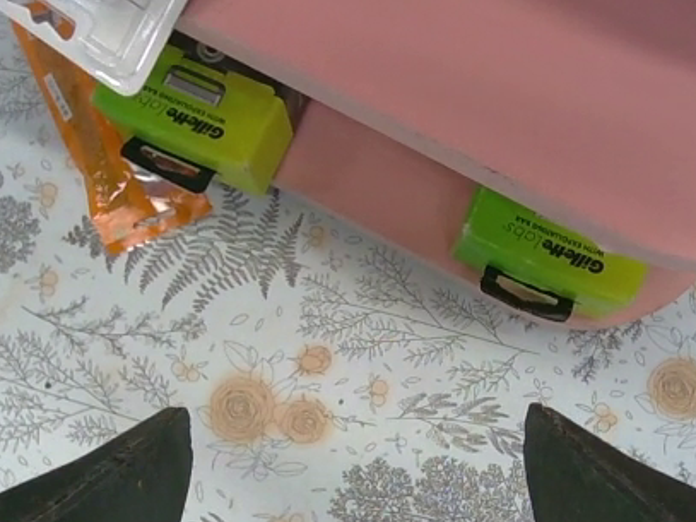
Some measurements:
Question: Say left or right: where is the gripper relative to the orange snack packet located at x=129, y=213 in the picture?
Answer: Right.

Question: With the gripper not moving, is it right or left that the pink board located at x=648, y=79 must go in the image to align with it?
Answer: Left.

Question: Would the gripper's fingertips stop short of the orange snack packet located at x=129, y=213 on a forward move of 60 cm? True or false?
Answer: False.

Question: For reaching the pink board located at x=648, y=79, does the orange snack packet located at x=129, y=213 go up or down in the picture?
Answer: Up.

